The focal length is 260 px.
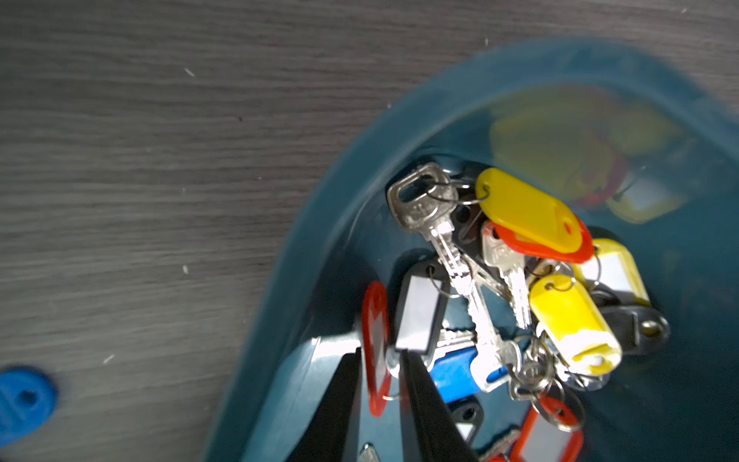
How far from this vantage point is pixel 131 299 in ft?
0.302

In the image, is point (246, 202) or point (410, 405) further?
point (246, 202)

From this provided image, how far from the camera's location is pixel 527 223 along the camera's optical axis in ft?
0.302

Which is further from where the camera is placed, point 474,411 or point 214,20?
point 474,411

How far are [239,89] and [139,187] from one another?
0.045 metres

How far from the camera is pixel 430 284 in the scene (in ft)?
0.337

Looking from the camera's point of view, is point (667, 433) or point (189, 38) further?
point (667, 433)

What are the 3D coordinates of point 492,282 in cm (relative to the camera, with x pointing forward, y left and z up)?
(10.8, -4.9, -2.3)

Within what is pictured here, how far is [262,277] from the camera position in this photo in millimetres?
100

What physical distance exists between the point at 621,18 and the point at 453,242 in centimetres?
10.8

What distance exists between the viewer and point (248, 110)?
87 mm

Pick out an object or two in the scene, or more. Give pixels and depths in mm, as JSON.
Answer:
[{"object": "keys", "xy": [479, 280], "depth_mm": 108}, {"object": "red tag", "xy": [375, 320], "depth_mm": 99}]

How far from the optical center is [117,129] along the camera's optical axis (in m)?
0.081

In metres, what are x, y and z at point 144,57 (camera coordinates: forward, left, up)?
(0.079, 0.071, 0.048)

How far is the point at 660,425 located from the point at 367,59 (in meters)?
0.178

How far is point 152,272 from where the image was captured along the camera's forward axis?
9.2 cm

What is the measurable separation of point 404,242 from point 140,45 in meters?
0.105

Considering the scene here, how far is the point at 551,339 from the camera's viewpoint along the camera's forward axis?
112mm
